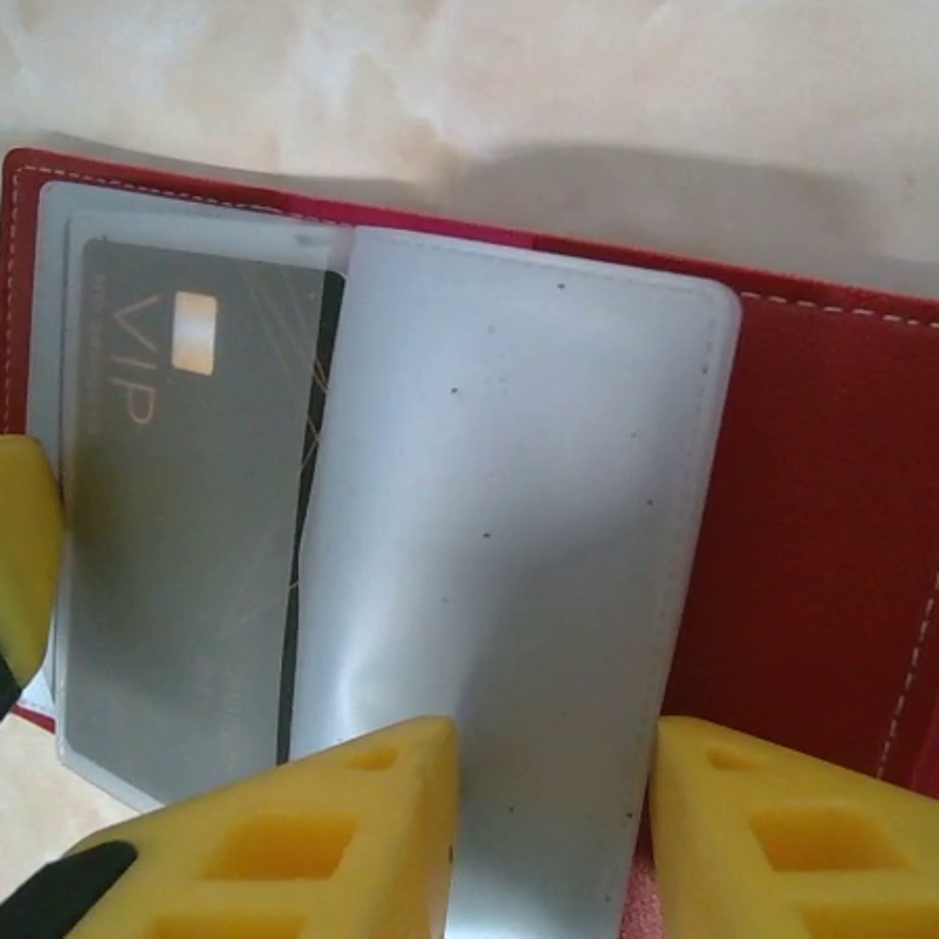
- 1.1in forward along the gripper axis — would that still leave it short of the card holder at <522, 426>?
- No
